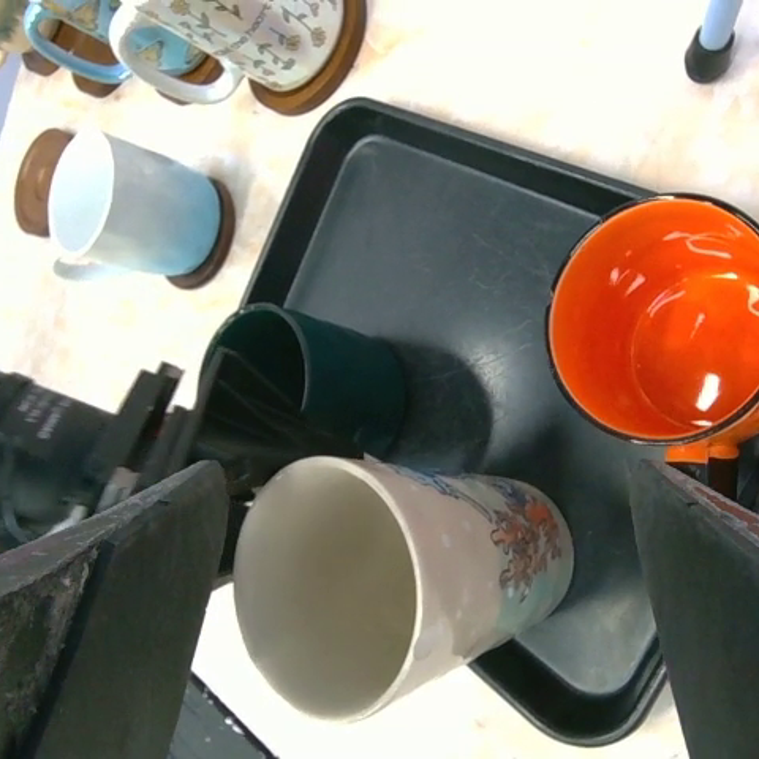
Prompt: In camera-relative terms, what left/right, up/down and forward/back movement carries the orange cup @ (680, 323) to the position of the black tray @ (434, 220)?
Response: Left: 0.11 m, up: 0.07 m, forward: 0.10 m

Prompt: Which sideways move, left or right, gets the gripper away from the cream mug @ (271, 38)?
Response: Right

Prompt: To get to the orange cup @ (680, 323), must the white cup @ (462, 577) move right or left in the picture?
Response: Right

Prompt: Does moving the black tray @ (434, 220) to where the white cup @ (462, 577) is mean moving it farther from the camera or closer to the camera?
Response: Closer

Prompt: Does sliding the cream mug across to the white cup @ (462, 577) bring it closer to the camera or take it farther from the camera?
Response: Closer

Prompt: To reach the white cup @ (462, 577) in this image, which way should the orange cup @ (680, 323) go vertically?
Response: Down

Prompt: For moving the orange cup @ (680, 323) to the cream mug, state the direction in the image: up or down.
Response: Up

